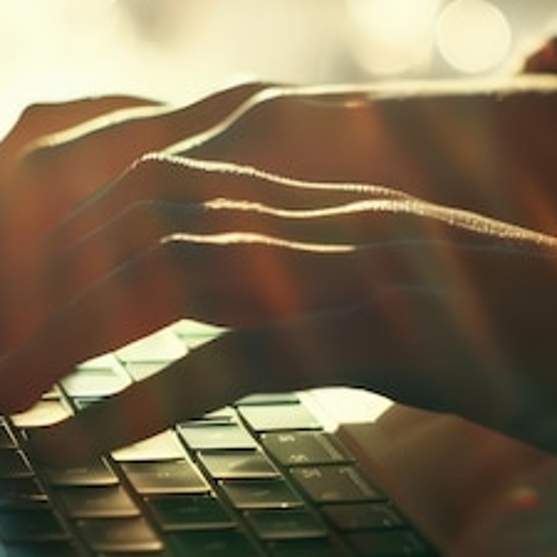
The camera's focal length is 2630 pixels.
Query: How far back from the lens is the keyboard key at (335, 483)?
Result: Around 0.46 metres.
Query: Distance of point (186, 246) from the lens?
Result: That's 0.48 metres.
Query: What's the depth of point (228, 372) in this frame?
Result: The depth is 0.46 metres.
Query: What is the distance between the camera and point (179, 461)?
Result: Maybe 0.47 metres.
Query: What depth does the camera see point (315, 157) at?
Result: Its depth is about 0.59 metres.
